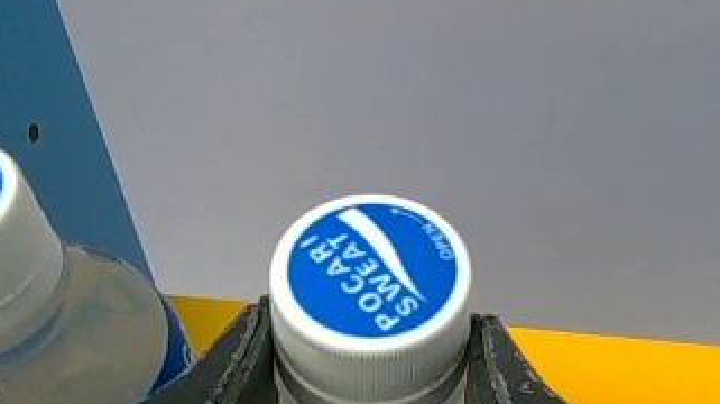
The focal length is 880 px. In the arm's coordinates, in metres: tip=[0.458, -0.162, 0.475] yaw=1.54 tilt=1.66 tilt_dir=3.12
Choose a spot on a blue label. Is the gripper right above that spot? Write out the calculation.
Blue label: at (371, 265)
Spot straight below the gripper: (381, 332)
Offset right in the picture ~ -0.002 m
Offset up in the picture ~ -0.005 m (measured in the arm's xy plane; from this camera angle, the point appears above the landing spot)
Picture right, in the arm's axes = (cos(yaw), sin(yaw)) = (cos(1.54), sin(1.54)) = (0.031, 1.000)
Picture up, in the arm's axes = (-sin(yaw), cos(yaw)) = (-1.000, 0.031)
Move = offset right * picture right + offset up * picture up = -0.002 * (0.031, 1.000) + (-0.005) * (-1.000, 0.031) = (0.005, -0.002) m
Target = tip + move = (0.458, -0.162) + (0.005, -0.002) = (0.463, -0.164) m
Distance to move = sqrt(0.005**2 + (-0.002)**2) = 0.005 m
Lined up (within 0.02 m)? 0.005 < 0.02, so yes
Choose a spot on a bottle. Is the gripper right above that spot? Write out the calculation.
Bottle: at (23, 340)
Spot straight below the gripper: (381, 332)
Offset right in the picture ~ -0.059 m
Offset up in the picture ~ -0.005 m
Picture right, in the arm's axes = (cos(yaw), sin(yaw)) = (cos(1.54), sin(1.54)) = (0.031, 1.000)
Picture up, in the arm's axes = (-sin(yaw), cos(yaw)) = (-1.000, 0.031)
Move = offset right * picture right + offset up * picture up = -0.059 * (0.031, 1.000) + (-0.005) * (-1.000, 0.031) = (0.003, -0.059) m
Target = tip + move = (0.458, -0.162) + (0.003, -0.059) = (0.461, -0.221) m
Distance to move = sqrt(0.003**2 + (-0.059)**2) = 0.059 m
Lined up (within 0.02 m)? 0.059 >= 0.02, so no
